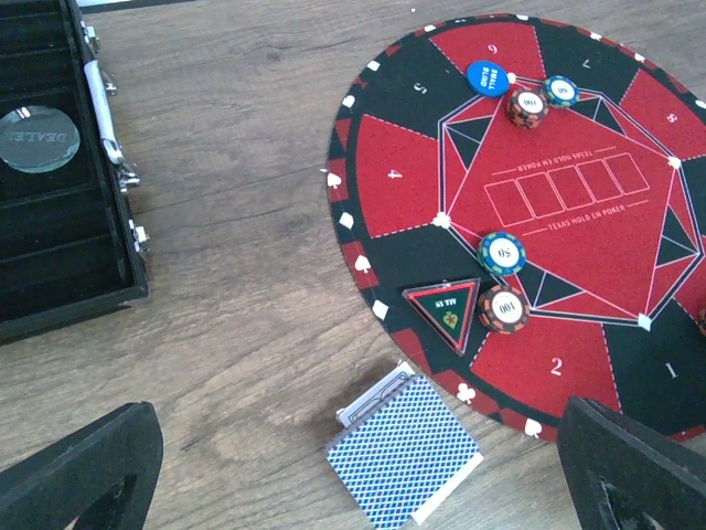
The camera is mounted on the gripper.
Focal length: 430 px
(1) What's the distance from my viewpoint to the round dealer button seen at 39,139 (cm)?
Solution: 35.1 cm.
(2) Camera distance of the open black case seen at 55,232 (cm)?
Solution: 33.1 cm.
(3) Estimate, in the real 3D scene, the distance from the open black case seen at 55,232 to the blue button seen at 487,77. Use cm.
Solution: 43.7 cm.
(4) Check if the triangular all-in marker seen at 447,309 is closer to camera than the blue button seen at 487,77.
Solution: Yes.
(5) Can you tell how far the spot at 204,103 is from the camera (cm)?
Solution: 40.6 cm.
